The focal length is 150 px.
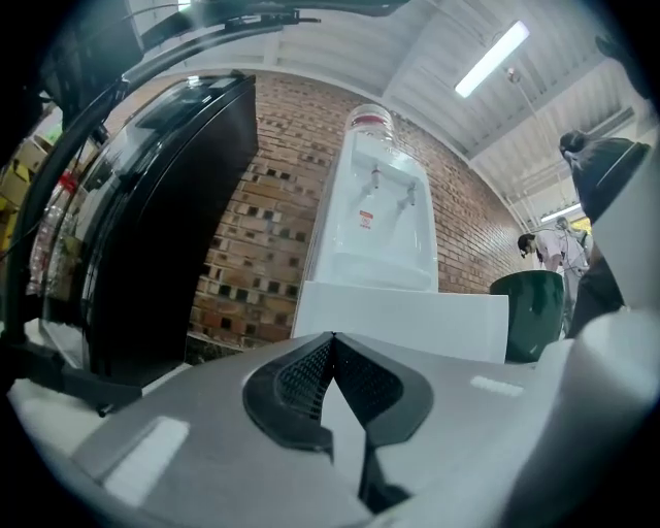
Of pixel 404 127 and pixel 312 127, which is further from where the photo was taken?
pixel 404 127

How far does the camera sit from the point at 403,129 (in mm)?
1190

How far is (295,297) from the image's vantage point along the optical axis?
0.599 meters

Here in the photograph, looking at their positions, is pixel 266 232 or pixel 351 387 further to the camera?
pixel 266 232

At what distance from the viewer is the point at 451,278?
2.990ft

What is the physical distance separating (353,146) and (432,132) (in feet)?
7.094

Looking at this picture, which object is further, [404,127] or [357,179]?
[404,127]

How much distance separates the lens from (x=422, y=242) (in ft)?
1.186

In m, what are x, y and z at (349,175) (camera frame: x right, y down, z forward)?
(0.039, -0.193, 0.322)

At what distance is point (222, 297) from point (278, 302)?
0.221 metres

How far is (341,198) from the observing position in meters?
0.298

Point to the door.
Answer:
(403, 320)

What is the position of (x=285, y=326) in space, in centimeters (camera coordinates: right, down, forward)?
(-18.0, 25.1, 56.3)

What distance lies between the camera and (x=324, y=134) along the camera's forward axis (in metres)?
0.842

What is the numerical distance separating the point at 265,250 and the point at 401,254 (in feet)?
1.651

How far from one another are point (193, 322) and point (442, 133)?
311.0 centimetres

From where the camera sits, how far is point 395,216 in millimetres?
369

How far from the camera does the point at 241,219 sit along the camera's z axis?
59.5 centimetres
